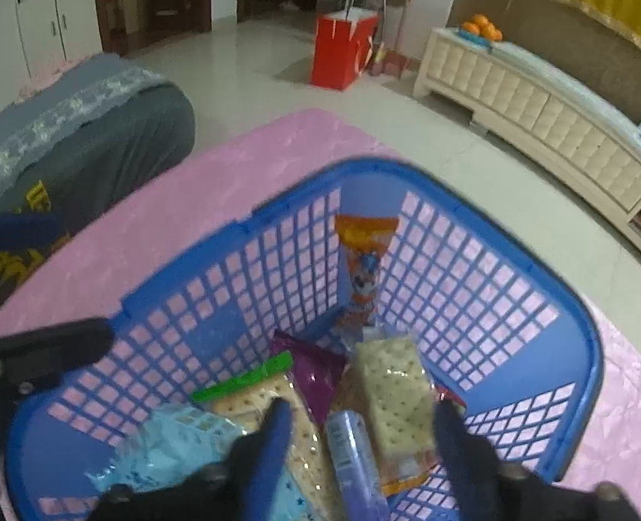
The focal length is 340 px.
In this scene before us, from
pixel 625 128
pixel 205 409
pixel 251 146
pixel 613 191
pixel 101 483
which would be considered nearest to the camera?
pixel 101 483

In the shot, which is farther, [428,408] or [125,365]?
[428,408]

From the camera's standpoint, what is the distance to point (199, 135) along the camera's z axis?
1226mm

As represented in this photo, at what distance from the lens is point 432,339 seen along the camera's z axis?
0.237 metres

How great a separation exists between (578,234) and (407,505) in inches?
50.85

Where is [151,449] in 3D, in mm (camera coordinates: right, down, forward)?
(-78, 78, 120)

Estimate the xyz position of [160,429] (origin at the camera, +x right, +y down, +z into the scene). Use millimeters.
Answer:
(-71, 68, 121)

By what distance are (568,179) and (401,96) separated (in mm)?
856

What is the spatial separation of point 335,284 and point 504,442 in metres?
0.163

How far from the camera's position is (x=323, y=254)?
0.224 m

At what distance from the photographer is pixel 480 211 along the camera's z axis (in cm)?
17.1

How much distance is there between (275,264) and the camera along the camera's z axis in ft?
0.633

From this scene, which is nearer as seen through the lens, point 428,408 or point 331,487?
point 331,487

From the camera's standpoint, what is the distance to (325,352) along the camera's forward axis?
22.1 centimetres

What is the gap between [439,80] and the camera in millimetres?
1375

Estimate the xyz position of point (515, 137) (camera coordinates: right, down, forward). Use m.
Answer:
(0.816, -0.573, 1.247)

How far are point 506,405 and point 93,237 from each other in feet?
1.351

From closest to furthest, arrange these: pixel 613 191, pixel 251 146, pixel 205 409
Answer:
1. pixel 205 409
2. pixel 251 146
3. pixel 613 191

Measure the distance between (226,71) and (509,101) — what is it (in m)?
1.419

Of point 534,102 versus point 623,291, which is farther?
point 534,102

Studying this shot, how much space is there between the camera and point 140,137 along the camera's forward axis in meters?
0.546

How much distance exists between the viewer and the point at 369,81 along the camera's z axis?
1.580 m

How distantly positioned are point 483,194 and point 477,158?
23.5 cm
